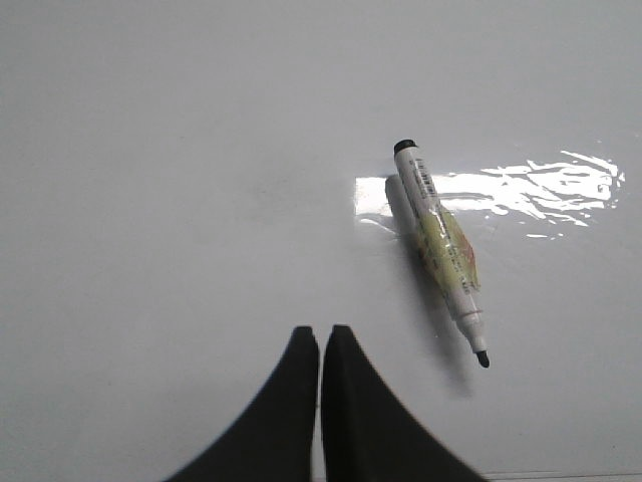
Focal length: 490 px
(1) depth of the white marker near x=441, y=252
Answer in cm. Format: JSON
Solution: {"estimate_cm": 26}
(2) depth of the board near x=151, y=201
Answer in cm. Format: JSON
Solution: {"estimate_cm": 30}
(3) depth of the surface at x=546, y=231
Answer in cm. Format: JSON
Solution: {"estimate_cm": 30}
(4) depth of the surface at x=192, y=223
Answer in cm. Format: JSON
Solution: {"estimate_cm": 30}
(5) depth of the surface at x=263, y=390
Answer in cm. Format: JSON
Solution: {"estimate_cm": 8}
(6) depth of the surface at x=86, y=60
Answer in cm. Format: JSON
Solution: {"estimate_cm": 35}
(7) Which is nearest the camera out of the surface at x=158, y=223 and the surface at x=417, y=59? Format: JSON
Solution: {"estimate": "surface at x=158, y=223"}
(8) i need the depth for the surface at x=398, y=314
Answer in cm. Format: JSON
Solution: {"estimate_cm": 27}
